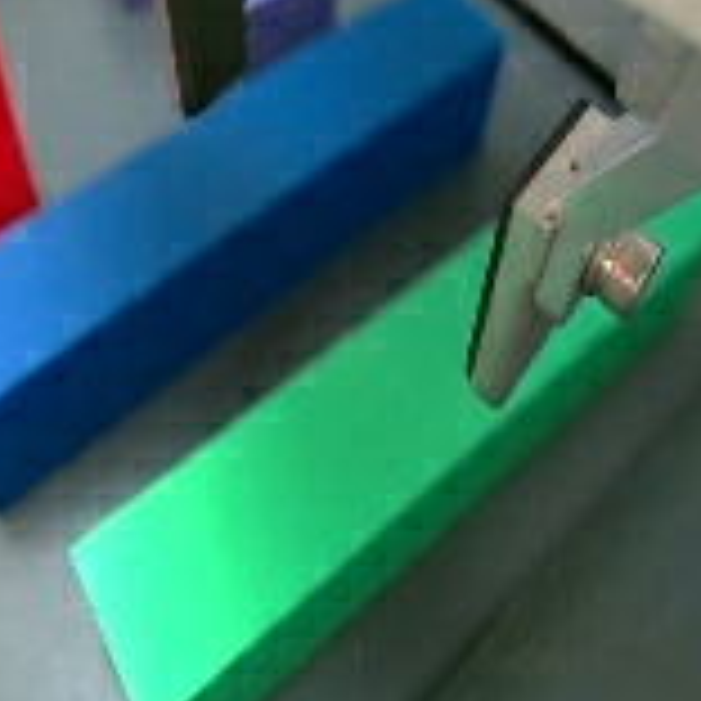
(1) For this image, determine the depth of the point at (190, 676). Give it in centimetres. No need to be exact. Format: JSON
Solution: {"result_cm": 15}
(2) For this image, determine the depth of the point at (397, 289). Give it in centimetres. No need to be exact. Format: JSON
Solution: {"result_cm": 24}
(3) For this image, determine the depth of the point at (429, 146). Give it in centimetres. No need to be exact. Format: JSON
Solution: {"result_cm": 25}
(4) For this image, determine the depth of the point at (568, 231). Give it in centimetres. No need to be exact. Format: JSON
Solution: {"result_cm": 11}
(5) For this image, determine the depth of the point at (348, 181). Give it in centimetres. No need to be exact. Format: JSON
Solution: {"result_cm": 23}
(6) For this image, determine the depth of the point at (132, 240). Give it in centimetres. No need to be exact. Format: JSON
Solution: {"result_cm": 19}
